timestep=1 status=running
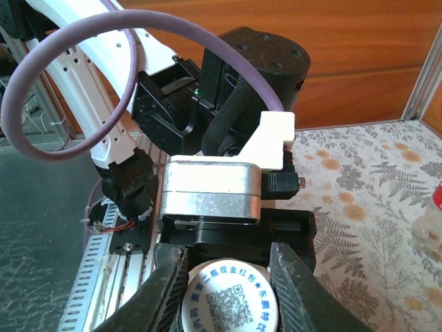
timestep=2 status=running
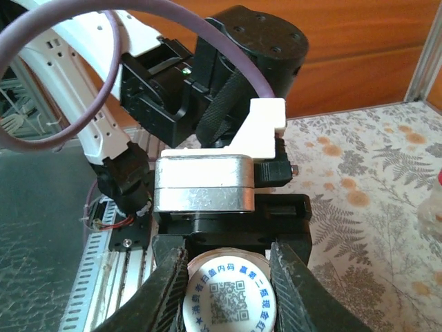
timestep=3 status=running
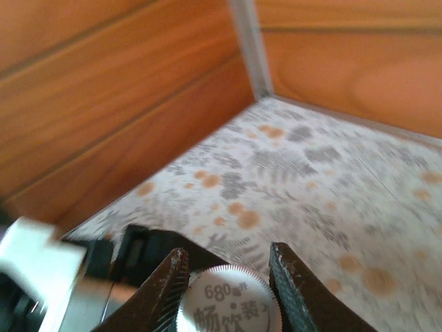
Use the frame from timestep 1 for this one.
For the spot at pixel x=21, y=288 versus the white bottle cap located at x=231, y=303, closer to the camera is the white bottle cap located at x=231, y=303.
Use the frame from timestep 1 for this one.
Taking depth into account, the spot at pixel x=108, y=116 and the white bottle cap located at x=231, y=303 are 0.376 m apart.
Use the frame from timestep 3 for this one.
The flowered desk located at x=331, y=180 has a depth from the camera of 0.488 m.
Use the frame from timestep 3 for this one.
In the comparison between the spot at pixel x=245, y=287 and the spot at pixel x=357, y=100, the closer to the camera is the spot at pixel x=245, y=287.
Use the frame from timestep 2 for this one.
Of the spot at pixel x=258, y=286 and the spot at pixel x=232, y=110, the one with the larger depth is the spot at pixel x=232, y=110.
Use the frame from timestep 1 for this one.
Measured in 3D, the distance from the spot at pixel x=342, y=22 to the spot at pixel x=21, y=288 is 0.847 m.
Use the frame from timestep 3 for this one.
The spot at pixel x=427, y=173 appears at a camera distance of 0.434 m.
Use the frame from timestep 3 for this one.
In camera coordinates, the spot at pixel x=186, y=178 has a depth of 0.630 m.
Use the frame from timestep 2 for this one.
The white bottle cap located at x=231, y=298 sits 0.081 m from the camera.
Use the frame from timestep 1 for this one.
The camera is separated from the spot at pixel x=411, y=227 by 0.487 m.
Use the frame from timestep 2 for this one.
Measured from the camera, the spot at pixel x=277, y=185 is 0.124 m away.
